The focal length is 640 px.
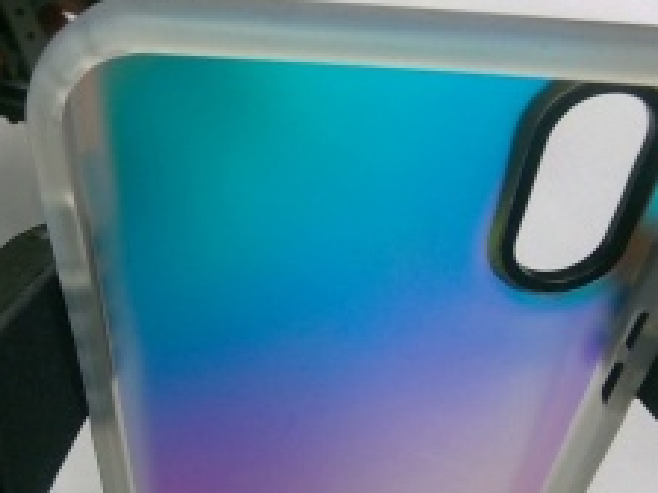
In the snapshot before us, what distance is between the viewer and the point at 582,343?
80mm

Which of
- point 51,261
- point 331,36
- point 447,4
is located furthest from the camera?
point 447,4

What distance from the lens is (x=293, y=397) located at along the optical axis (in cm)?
8.5

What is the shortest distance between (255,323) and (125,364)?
0.019 m

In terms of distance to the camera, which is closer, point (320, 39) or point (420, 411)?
point (320, 39)

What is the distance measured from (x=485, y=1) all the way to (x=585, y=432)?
1.150 ft

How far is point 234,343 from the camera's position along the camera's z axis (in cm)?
8.1

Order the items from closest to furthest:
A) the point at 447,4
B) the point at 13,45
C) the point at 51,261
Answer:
the point at 51,261, the point at 13,45, the point at 447,4

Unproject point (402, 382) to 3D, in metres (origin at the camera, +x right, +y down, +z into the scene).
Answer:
(0.009, 0.018, 0.083)

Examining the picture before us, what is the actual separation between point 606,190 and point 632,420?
0.110 meters

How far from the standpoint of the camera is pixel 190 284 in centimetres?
7.6

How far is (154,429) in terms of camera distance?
3.49 inches

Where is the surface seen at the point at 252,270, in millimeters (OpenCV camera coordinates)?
(-9, 3, 75)

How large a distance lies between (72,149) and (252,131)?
0.062 feet

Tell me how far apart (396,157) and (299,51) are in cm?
1.5

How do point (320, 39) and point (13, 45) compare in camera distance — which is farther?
point (13, 45)

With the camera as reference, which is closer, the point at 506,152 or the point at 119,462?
the point at 506,152

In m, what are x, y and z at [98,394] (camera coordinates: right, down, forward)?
(-0.031, 0.020, 0.084)

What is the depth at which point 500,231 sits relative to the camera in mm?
71

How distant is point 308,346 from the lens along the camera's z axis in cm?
8.0

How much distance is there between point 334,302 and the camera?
76 mm

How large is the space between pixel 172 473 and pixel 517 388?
51mm

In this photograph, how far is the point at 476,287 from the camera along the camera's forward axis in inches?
2.96
